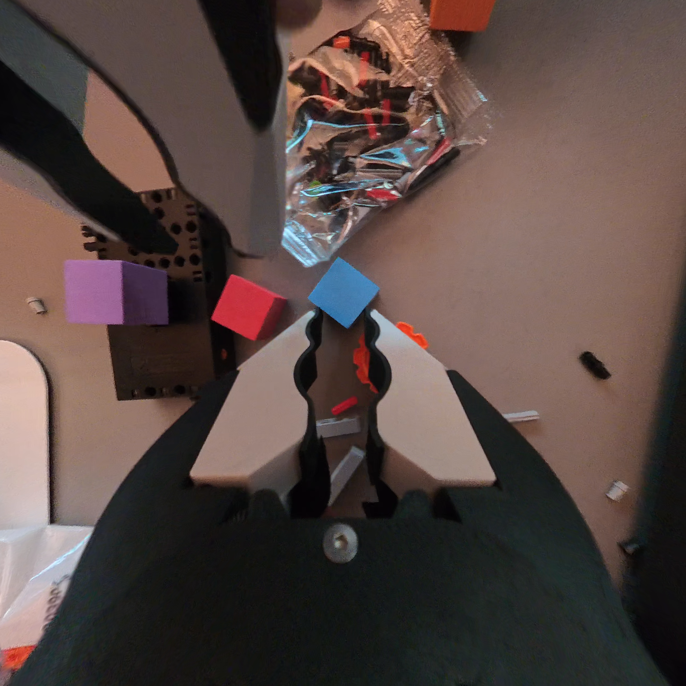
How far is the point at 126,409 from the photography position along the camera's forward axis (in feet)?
0.59

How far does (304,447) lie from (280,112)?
0.228ft

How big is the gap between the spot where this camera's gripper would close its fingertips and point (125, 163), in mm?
153

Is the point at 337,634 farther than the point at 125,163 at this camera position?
No

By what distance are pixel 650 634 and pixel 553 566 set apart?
0.620ft

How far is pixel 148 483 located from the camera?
0.204 ft

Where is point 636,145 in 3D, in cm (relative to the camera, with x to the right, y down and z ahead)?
(14.4, -9.7, 14.1)

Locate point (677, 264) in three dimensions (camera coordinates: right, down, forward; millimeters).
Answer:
(168, -39, 144)

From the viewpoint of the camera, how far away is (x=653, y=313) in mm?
147

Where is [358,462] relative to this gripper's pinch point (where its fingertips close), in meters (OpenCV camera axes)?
(0.009, 0.084, 0.012)

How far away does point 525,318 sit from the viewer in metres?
0.15

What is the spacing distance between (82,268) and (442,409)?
0.462ft

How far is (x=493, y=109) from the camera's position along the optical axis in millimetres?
146

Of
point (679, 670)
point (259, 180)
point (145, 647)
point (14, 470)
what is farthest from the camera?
point (14, 470)

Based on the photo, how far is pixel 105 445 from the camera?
183 millimetres

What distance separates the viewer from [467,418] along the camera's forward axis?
77mm

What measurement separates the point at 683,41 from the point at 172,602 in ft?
0.90

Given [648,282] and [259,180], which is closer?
[259,180]

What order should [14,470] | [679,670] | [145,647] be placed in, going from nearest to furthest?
[145,647] → [679,670] → [14,470]

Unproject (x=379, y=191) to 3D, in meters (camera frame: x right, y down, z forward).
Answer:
(0.018, -0.074, 0.141)

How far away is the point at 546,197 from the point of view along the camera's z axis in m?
0.15

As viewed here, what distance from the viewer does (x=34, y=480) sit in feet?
0.61

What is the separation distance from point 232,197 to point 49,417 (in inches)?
8.63

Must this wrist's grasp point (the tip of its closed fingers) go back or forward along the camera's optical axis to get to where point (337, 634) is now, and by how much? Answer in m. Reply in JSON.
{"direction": "back", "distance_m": 0.112}

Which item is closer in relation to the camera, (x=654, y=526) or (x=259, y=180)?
(x=259, y=180)

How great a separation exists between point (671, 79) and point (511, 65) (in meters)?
0.07

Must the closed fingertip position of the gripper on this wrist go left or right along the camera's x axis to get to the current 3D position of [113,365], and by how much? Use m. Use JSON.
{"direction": "left", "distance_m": 0.121}
